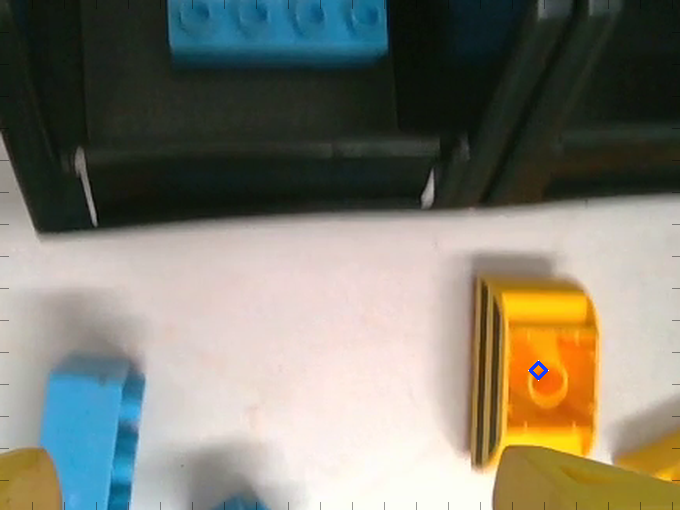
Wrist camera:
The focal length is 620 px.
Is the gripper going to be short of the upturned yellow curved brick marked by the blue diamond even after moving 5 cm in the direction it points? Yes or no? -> Yes
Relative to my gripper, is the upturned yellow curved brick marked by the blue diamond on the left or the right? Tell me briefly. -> Pretty sure it's right.
